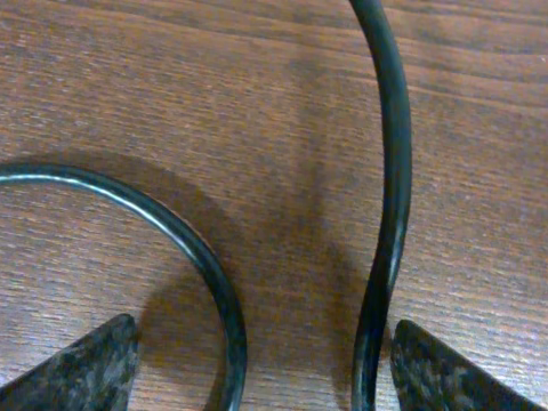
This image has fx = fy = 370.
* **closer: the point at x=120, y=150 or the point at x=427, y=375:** point at x=427, y=375
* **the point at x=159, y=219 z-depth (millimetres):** 100
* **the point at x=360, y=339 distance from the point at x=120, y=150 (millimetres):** 84
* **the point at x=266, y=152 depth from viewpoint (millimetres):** 107
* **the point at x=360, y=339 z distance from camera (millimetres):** 96
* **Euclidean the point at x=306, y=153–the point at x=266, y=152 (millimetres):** 12
